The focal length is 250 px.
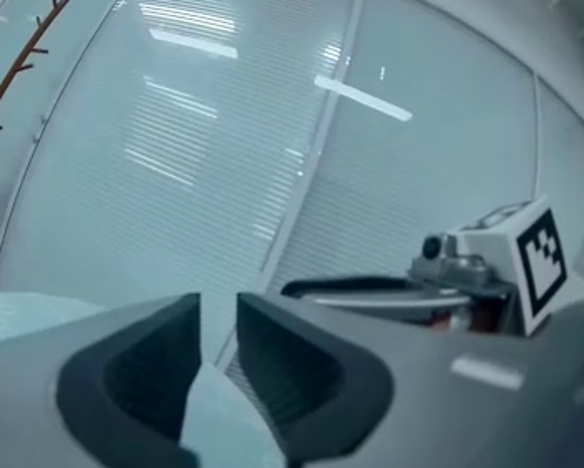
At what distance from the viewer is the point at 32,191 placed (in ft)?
2.351

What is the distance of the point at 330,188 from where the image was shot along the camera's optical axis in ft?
3.187

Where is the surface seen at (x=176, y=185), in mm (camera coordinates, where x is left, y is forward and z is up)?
(424, 853, 175)

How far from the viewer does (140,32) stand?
74.6 cm

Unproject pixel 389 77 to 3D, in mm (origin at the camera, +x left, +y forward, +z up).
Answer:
(-463, 980, 638)

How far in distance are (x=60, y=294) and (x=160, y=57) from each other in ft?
3.825

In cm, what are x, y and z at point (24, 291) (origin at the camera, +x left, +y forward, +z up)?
(118.6, 75.1, -36.5)

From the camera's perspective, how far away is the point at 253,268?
36.99 inches

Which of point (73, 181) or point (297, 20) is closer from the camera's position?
point (73, 181)

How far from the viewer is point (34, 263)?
75.2cm

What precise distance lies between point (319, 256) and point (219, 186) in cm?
45.4

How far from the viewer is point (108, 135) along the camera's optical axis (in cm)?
77.3

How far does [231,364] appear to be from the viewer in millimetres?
954

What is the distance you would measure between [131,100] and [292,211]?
80.9cm

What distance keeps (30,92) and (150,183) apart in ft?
2.959

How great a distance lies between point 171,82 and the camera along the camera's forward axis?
0.806 metres

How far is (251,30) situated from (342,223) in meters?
0.893

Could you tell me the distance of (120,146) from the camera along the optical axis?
0.790 meters

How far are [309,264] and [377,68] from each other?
2.832 ft
